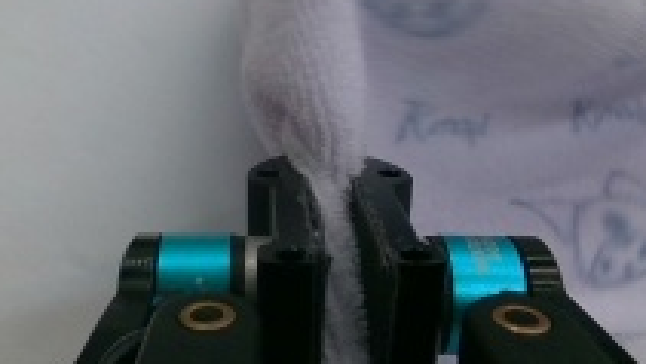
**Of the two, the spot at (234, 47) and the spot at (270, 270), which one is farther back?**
the spot at (234, 47)

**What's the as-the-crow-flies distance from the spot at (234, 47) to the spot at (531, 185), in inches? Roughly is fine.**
3 inches

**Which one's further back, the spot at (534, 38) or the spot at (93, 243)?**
the spot at (534, 38)

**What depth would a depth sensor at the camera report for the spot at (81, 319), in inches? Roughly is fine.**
5 inches

